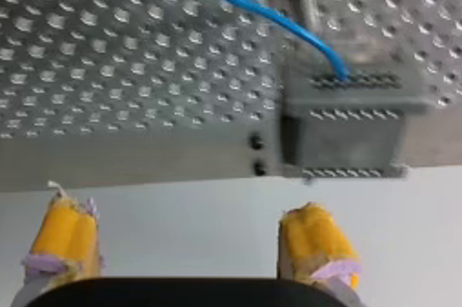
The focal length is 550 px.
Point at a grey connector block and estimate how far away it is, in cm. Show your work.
Position in the image: (344, 118)
Edges: (282, 118), (406, 118)
Size in the image = 406 − 282 = 124 px
Physical size ≈ 3.9 cm
Depth = focal length × physical size ÷ size in the image = 550 × 3.9 ÷ 124 = 17.3 cm
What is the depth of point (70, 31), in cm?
32.7
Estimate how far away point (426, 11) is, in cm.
30.6
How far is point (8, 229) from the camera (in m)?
0.78
